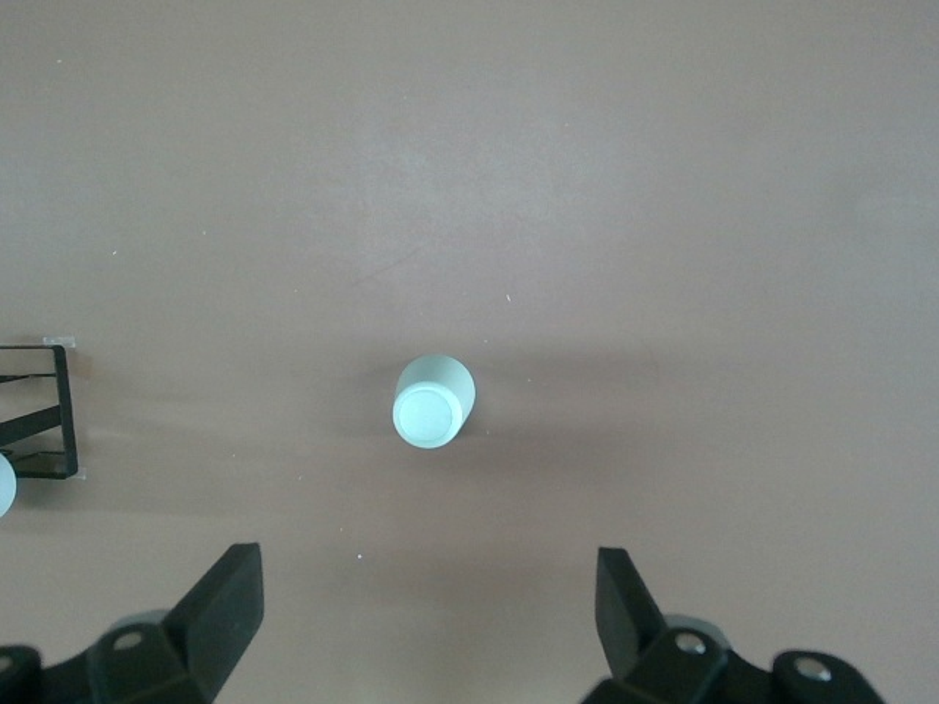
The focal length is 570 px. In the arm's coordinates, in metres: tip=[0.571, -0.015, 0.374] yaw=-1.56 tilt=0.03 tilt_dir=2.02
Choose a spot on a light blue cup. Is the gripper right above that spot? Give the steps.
Light blue cup: pixel (435, 396)
Spot straight below the gripper: (469, 365)
Offset right in the image ≈ -0.026 m
Offset up in the image ≈ -0.012 m
Image right, in the arm's axes = (cos(yaw), sin(yaw)) = (cos(-1.56), sin(-1.56)) = (0.011, -1.000)
Image up, in the arm's axes = (-sin(yaw), cos(yaw)) = (1.000, 0.011)
Move = offset right * image right + offset up * image up = -0.026 * (0.011, -1.000) + (-0.012) * (1.000, 0.011) = (-0.012, 0.026) m
Goal = tip + move = (0.571, -0.015) + (-0.012, 0.026) = (0.559, 0.011) m
Length of the move = sqrt((-0.012)^2 + 0.026^2) = 0.029 m
Lined up (within 0.02 m)? 0.029 >= 0.02, so no
